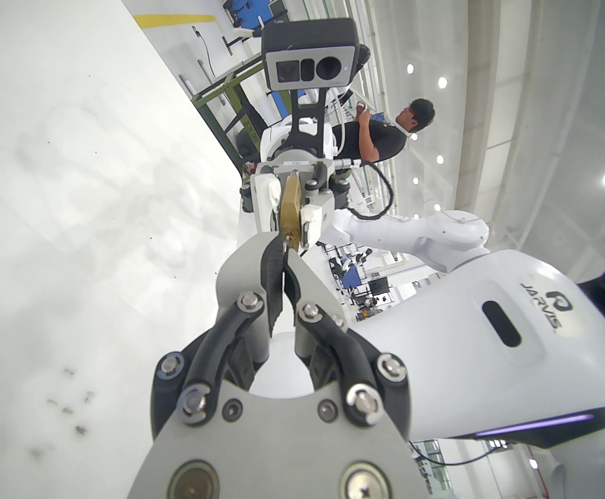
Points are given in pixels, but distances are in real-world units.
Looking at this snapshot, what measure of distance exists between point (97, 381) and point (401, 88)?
6236 mm

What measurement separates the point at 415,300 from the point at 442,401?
0.162 m

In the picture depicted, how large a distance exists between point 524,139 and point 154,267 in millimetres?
5097

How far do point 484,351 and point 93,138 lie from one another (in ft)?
1.885

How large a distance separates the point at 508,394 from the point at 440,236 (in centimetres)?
30.5

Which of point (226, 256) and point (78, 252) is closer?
point (78, 252)

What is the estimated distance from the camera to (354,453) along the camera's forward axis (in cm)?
5.0

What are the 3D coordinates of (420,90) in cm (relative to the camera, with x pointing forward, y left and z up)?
(421.3, -264.1, 315.5)

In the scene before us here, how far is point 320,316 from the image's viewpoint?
0.085 metres

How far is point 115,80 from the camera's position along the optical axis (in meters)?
0.307

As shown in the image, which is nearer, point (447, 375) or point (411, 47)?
point (447, 375)

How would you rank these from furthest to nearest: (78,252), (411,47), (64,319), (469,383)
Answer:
1. (411,47)
2. (469,383)
3. (78,252)
4. (64,319)

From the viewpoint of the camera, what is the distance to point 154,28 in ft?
5.545

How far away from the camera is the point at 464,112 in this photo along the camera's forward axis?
371.1cm

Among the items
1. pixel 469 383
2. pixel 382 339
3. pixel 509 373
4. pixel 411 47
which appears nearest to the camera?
pixel 509 373

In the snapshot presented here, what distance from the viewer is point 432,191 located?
17.552 ft

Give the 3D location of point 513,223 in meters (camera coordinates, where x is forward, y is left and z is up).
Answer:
(4.028, -4.306, 0.541)

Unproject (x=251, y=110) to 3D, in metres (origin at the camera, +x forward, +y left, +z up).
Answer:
(1.626, 0.251, 1.039)

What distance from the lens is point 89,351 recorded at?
0.603 ft

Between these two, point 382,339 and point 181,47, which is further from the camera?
point 181,47

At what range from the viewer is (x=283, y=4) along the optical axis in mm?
3340

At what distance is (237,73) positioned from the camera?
5.094ft

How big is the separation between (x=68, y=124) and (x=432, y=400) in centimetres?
58.3
